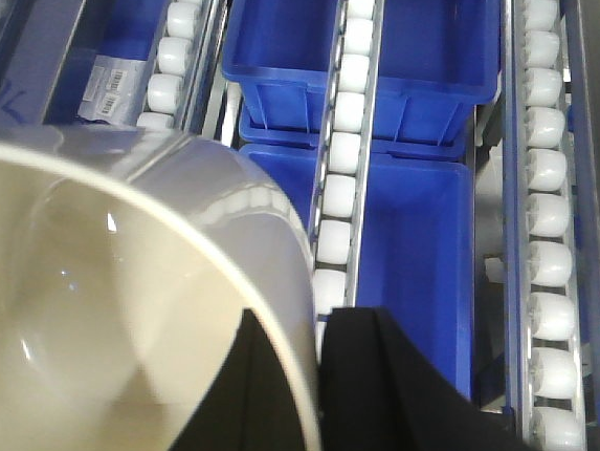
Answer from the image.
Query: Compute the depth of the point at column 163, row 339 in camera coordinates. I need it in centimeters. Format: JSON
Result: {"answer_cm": 16.9}
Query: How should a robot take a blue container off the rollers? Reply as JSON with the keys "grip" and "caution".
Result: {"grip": "Take hold of the container by its rim and keep it level.", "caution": "Move slowly, because the container can roll freely and may bump its neighbour."}
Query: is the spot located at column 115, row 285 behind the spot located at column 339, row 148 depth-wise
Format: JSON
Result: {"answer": false}
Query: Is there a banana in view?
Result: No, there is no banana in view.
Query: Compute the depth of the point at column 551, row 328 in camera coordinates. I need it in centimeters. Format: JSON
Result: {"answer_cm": 34.0}
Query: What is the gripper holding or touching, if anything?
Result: It seems to be holding a smooth, shiny, cream-coloured round object with a pale rim.
